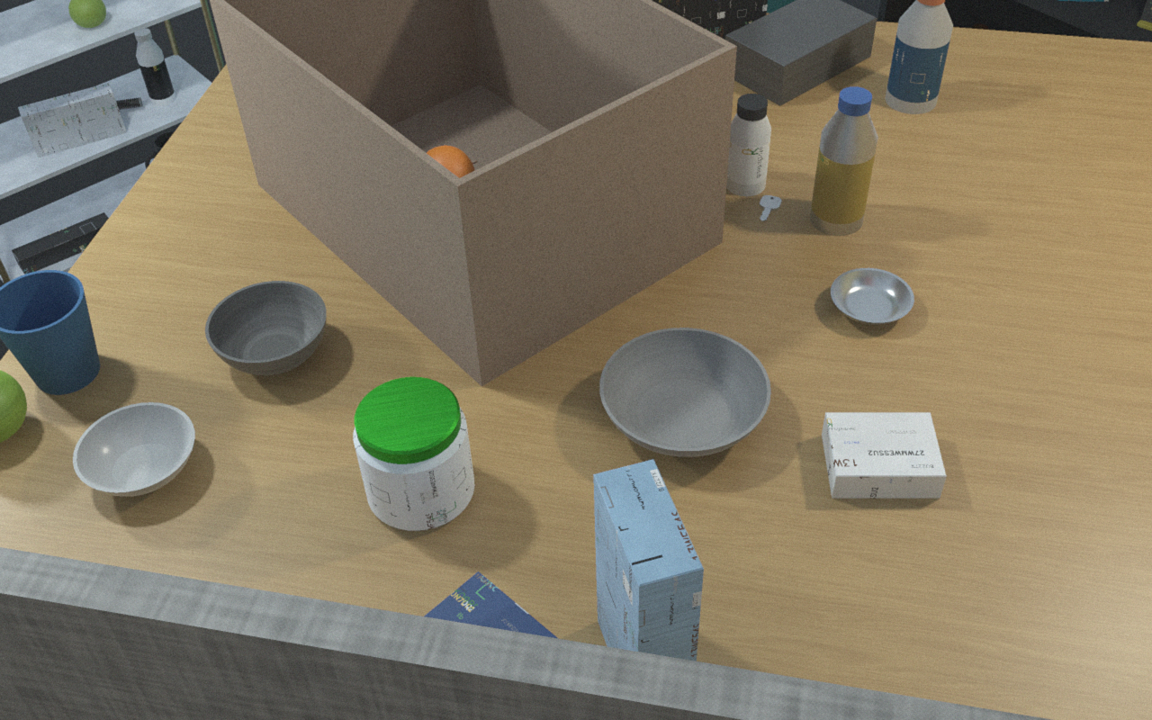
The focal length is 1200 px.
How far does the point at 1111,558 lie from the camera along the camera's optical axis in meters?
0.92

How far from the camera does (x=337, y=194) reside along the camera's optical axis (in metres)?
1.12

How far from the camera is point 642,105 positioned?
1.01 metres

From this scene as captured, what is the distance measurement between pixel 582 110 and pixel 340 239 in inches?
11.61

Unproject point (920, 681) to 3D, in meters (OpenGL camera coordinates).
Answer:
(0.244, -0.228, -0.852)

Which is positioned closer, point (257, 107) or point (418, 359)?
point (418, 359)

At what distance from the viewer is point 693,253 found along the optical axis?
1178 millimetres

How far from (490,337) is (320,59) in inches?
16.01

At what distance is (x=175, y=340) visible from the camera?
1.12 metres

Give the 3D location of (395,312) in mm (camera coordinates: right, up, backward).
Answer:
(-171, 45, -1142)

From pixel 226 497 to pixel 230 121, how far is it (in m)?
0.56

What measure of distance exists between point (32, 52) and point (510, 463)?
64.41 inches

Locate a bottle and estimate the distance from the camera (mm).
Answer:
(749, 147), 1210 mm

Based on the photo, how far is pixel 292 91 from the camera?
1.08 m

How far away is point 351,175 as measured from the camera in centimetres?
107.1

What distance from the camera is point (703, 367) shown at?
106.3 centimetres

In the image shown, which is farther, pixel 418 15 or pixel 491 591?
pixel 418 15

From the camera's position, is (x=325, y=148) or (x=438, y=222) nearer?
(x=438, y=222)
